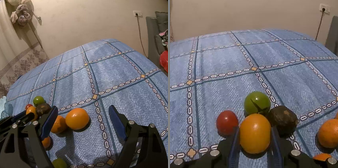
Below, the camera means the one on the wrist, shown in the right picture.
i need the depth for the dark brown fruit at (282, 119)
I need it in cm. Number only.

13.1

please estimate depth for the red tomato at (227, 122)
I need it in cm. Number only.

12.8

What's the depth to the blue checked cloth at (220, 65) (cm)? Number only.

24.7

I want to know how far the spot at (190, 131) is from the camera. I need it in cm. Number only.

13.4

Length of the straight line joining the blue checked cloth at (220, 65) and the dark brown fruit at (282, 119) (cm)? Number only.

17.5

